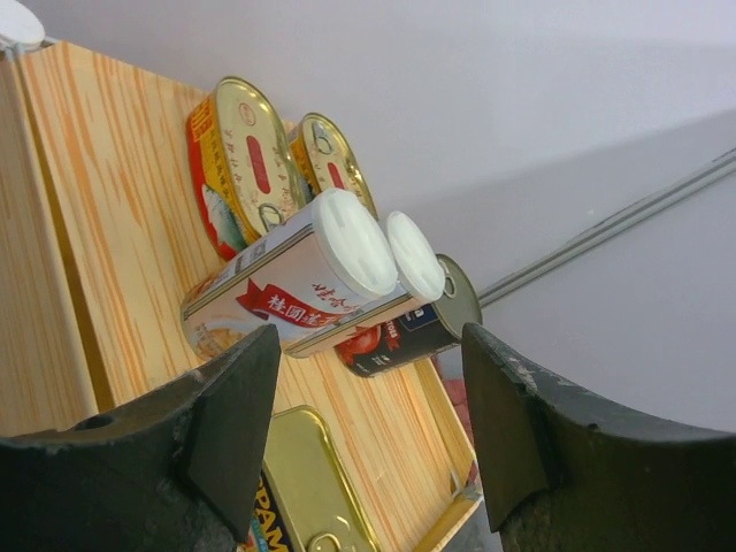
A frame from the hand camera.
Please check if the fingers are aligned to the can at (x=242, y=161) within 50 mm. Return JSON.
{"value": false}
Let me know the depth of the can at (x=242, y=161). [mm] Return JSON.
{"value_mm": 324}
